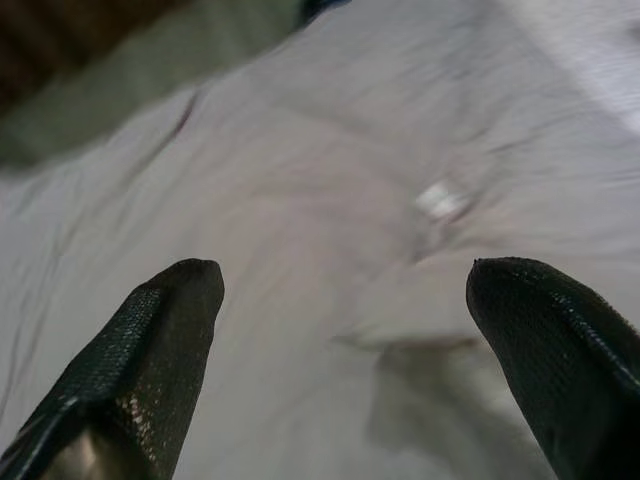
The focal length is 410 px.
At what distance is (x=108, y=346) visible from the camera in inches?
2.51

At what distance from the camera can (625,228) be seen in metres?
0.29

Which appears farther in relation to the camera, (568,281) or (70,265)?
(70,265)

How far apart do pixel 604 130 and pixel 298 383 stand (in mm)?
372

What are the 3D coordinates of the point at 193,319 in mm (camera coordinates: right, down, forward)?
(-26, 16, 83)

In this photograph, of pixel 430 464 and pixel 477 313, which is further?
pixel 430 464

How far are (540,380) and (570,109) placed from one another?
17.46 inches

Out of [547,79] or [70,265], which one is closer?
[547,79]

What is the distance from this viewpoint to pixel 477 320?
101 millimetres

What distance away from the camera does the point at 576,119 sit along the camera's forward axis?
0.41m

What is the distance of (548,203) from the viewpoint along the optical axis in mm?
332

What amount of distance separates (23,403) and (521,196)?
0.58 metres

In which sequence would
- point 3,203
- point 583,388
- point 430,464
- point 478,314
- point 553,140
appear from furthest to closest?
1. point 3,203
2. point 553,140
3. point 430,464
4. point 478,314
5. point 583,388

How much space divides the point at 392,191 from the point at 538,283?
0.39 meters

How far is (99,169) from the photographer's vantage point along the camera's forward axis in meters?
0.87

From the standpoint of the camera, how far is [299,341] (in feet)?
1.25

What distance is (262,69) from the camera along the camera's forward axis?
35.92 inches

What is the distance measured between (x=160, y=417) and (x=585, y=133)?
1.468 feet

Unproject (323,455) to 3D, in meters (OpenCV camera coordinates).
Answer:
(0.001, 0.161, 0.306)

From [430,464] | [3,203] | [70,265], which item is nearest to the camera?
[430,464]

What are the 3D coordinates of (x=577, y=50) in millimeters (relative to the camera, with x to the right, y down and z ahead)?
(340, -257, 532)

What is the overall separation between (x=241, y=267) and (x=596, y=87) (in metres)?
0.45

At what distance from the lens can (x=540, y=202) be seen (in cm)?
33.5
